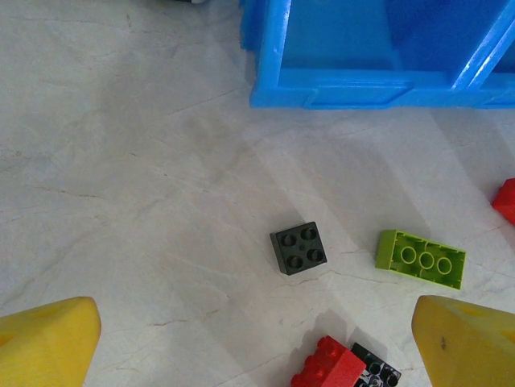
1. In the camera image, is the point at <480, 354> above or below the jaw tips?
The point at <480, 354> appears below the jaw tips in the camera image.
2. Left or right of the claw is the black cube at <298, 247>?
Pretty sure it's right.
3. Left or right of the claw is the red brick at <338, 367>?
Pretty sure it's right.
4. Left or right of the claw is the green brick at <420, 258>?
Pretty sure it's right.
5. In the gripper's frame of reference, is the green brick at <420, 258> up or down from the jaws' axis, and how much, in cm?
It's 7.7 cm down in the gripper's frame.
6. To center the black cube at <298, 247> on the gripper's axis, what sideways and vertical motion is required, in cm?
The gripper should go 3.2 cm right and 6.2 cm down.
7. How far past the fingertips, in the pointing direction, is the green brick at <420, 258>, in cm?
About 12.7 cm, forward only.
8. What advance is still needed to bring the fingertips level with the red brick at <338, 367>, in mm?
That'd be 69 mm.
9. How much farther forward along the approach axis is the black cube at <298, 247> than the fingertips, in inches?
Roughly 4.7 in.
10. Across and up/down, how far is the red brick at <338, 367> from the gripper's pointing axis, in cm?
The in-plane displacement from the gripper axis to the red brick at <338, 367> amounts to 5.6 cm right and 12.2 cm down.
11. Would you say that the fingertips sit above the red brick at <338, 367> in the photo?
Yes.
